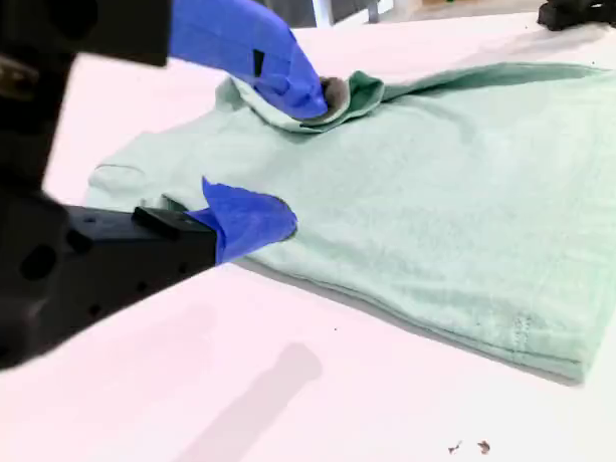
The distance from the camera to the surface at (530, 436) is 13.3 centimeters.
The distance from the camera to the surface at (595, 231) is 19.5 centimeters.
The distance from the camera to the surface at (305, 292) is 20.6 centimeters.
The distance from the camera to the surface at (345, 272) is 20.4 centimeters.
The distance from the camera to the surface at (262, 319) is 19.7 centimeters.
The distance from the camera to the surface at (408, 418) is 14.6 centimeters.
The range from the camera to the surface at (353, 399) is 15.6 centimeters.
